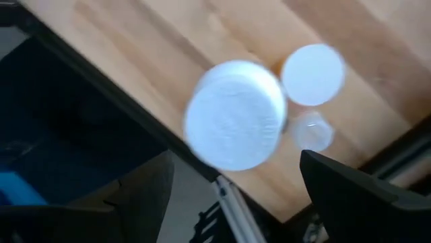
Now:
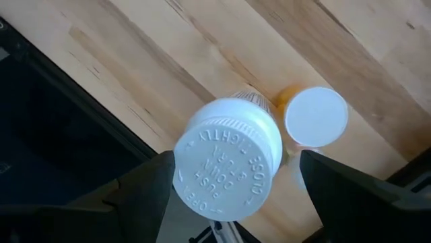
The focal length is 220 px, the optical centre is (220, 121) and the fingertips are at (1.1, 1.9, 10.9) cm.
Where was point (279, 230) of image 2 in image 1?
[281, 196]
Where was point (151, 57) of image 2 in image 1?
[153, 27]
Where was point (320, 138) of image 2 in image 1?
[317, 96]
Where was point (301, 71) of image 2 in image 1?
[301, 36]
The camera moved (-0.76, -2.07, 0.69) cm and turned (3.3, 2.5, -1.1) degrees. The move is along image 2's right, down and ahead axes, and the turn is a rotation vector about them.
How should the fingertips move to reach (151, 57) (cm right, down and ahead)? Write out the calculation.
In image 1: (153, 27)
Lens distortion: small
Without the rotation = (153, 27) rotated by (-3.3, -2.5, 1.1) degrees = (146, 39)
Parallax in y = 39 - 57 = -18 px
Pixels from centre = 39 - 121 = -82 px
Depth = (focal length * move down - pixels from centre * move ahead) / parallax = (220 * (-2.07) - (-82) * 0.69) / (-18) = (-455.4 - (-56.58)) / (-18) = -398.82 / (-18) = 22.2 cm
Right of the camera = (x - centre x) * depth / focal length = (151 - 220) * 22.2 / 220 = -7.0 cm
Down from the camera = (y - centre y) * depth / focal length = (57 - 121) * 22.2 / 220 = -6.5 cm
Offset = (right, down, depth) - fingertips = (-7.0, -6.5, 22.2) - (1.1, 1.9, 10.9) = (-8.1, -8.4, 11.3) cm
Would the fingertips close on that exact spot? no
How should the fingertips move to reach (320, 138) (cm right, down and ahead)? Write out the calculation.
In image 1: (317, 96)
Lens distortion: small
Without the rotation = (317, 96) rotated by (-3.3, -2.5, 1.1) degrees = (306, 111)
Parallax in y = 111 - 138 = -27 px
Pixels from centre = 111 - 121 = -10 px
Depth = (focal length * move down - pixels from centre * move ahead) / parallax = (220 * (-2.07) - (-10) * 0.69) / (-27) = (-455.4 - (-6.9)) / (-27) = -448.5 / (-27) = 16.6 cm
Right of the camera = (x - centre x) * depth / focal length = (320 - 220) * 16.6 / 220 = 7.5 cm
Down from the camera = (y - centre y) * depth / focal length = (138 - 121) * 16.6 / 220 = 1.3 cm
Offset = (right, down, depth) - fingertips = (7.5, 1.3, 16.6) - (1.1, 1.9, 10.9) = (6.4, -0.6, 5.7) cm
Would the fingertips close on that exact spot? no
